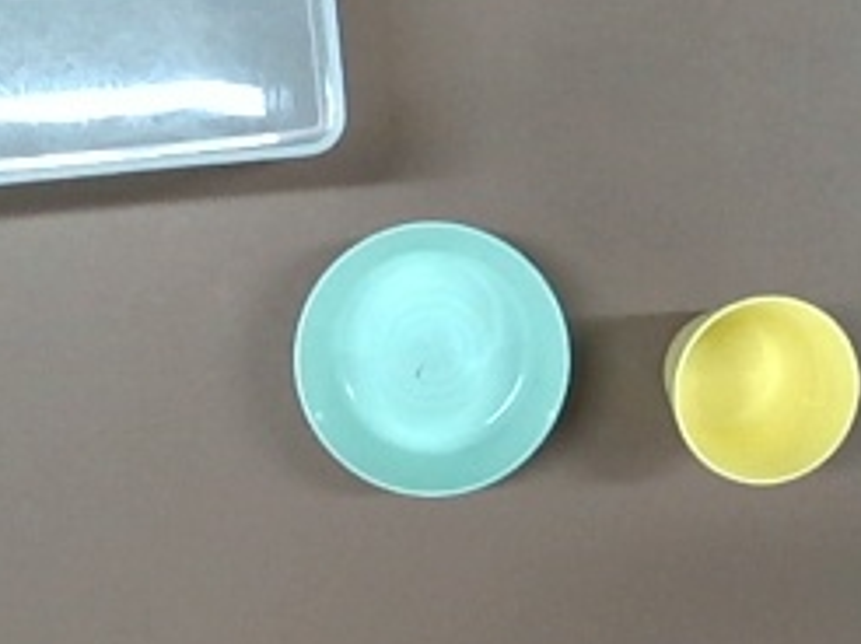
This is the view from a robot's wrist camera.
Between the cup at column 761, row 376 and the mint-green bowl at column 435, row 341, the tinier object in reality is the cup.
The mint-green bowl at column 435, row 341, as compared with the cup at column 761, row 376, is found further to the left in the image.
